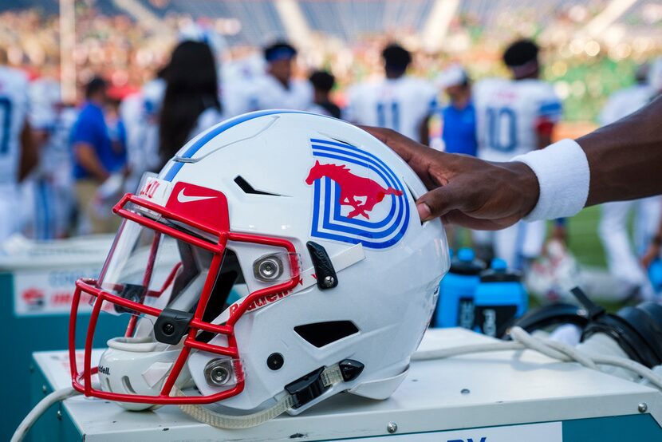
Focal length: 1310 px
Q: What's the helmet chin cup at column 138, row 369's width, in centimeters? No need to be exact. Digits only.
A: 7
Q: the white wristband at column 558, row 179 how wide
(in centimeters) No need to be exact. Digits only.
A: 8
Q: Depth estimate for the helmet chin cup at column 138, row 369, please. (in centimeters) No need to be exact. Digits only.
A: 131
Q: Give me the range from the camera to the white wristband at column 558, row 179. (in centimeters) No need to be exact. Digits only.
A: 141
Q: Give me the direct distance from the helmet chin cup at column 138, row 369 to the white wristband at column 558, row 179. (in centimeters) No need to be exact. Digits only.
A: 49
